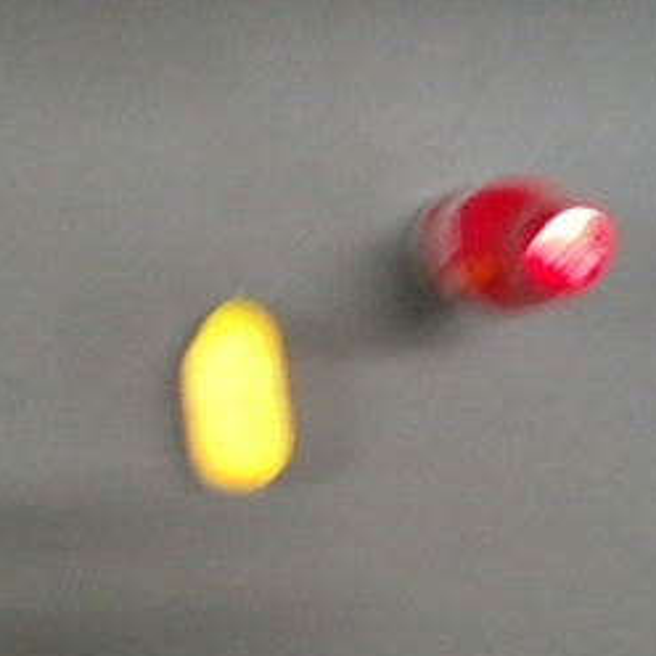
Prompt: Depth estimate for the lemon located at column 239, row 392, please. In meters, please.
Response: 0.450 metres

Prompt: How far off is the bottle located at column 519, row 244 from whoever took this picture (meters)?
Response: 0.337 metres

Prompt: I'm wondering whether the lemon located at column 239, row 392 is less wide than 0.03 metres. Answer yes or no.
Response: no

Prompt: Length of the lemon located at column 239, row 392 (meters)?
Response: 0.091 metres

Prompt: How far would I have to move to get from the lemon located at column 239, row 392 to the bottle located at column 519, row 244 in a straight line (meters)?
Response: 0.158 metres

